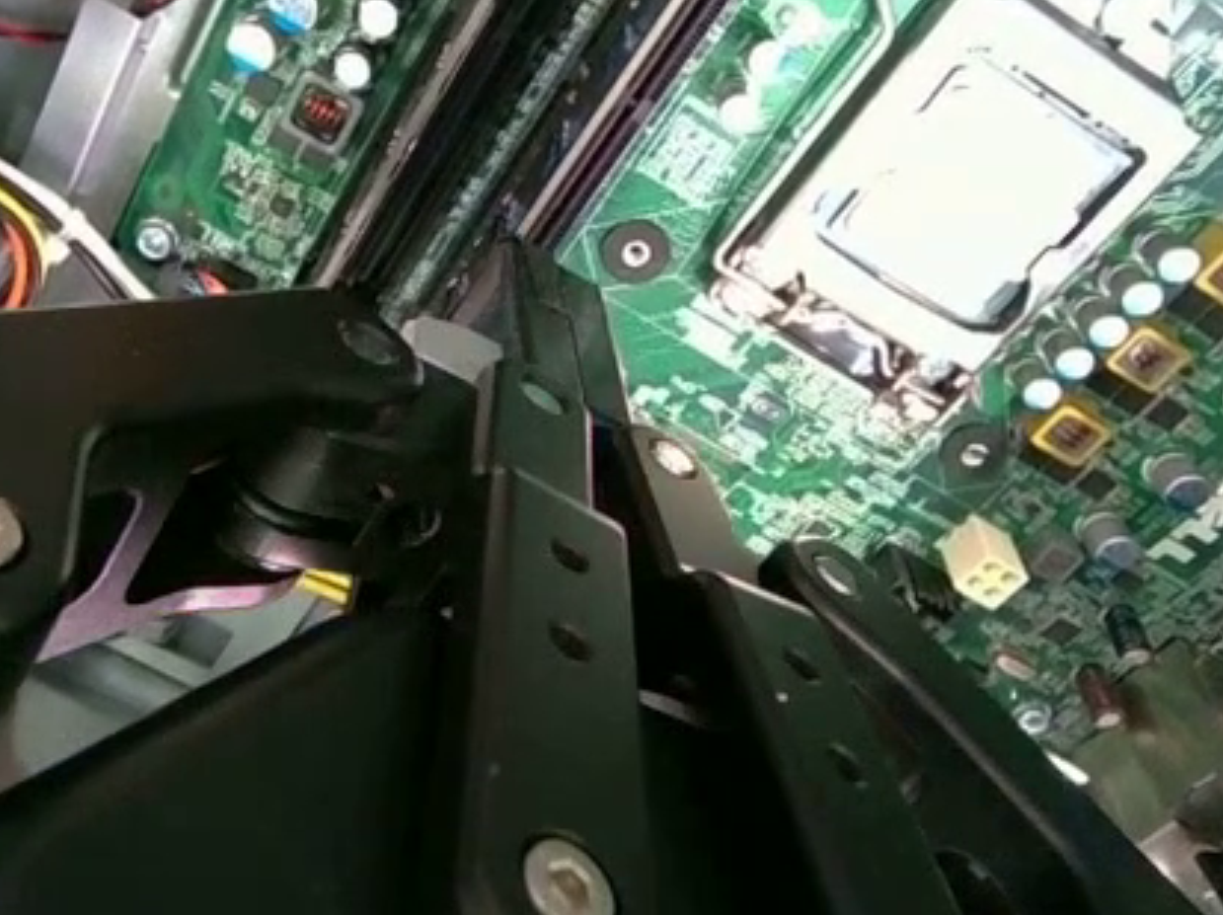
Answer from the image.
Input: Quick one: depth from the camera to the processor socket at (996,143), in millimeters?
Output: 181 millimeters.
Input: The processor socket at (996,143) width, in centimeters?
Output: 6.5 centimeters.
